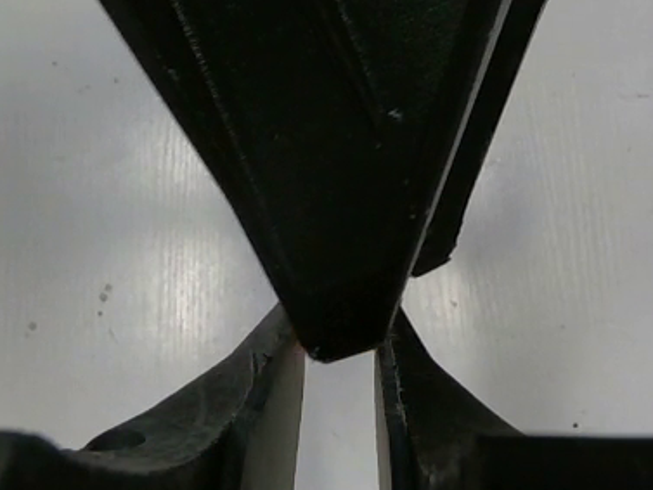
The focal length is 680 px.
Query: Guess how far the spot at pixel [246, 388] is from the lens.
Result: 9.5 centimetres.
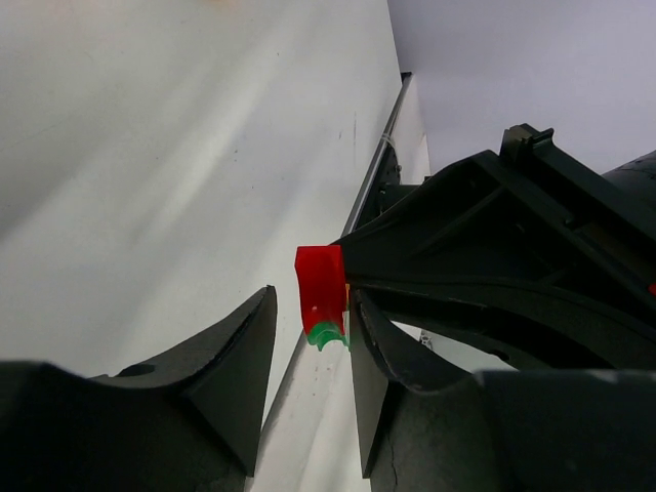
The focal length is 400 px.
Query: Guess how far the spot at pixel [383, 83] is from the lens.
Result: 60.0 centimetres.
